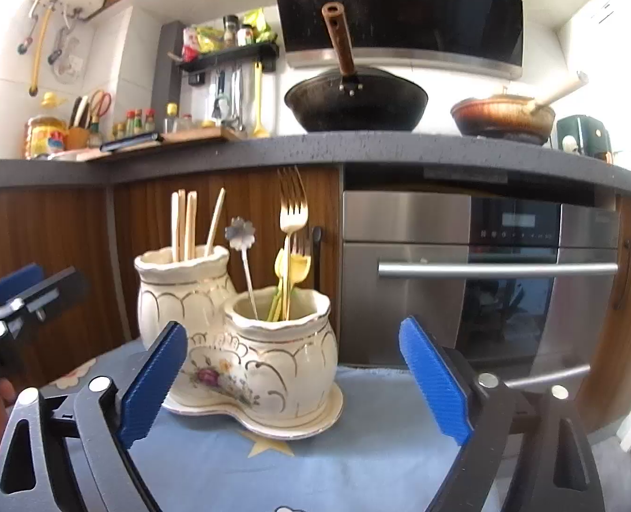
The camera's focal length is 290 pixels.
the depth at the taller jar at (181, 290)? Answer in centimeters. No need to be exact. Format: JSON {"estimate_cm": 20}
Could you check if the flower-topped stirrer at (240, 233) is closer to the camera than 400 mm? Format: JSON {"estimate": true}
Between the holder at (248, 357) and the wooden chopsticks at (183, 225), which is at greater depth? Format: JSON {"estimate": "wooden chopsticks"}
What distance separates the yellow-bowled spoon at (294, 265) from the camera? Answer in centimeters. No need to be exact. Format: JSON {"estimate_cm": 24}
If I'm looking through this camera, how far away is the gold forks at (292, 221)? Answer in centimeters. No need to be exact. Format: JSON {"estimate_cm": 25}
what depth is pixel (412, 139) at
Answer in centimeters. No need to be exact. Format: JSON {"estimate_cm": 36}
